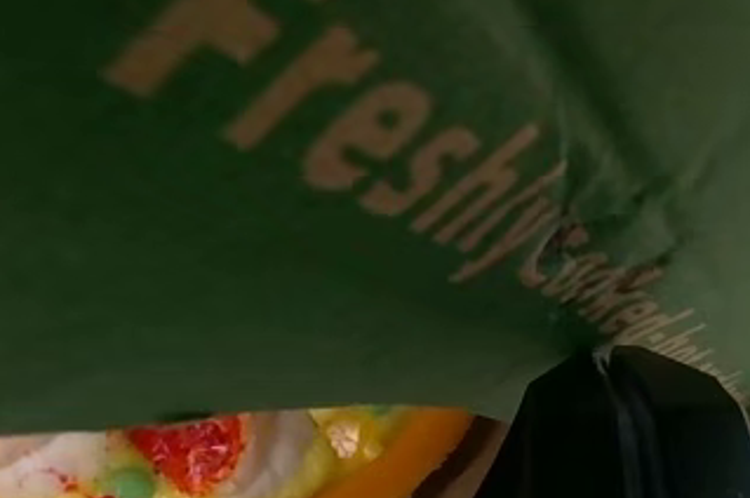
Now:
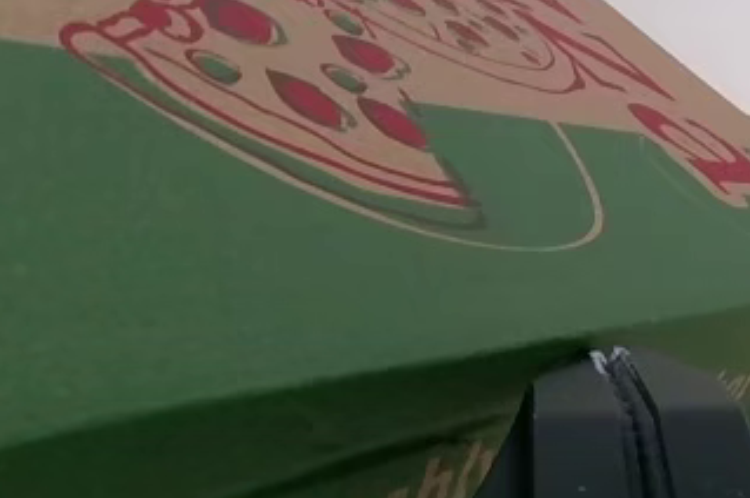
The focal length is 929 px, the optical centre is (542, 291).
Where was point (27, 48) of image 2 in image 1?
out of view
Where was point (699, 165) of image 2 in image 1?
hidden
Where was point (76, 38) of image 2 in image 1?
out of view
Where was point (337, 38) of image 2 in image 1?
out of view
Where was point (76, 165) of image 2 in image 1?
out of view
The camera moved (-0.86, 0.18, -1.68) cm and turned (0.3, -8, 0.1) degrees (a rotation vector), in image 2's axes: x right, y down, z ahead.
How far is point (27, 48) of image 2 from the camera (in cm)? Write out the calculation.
In image 1: out of view, so can't triangulate
Depth by eye ≈ 9.3 cm
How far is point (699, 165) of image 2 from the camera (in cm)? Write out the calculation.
In image 1: hidden, so can't triangulate
Depth by eye ≈ 18.0 cm
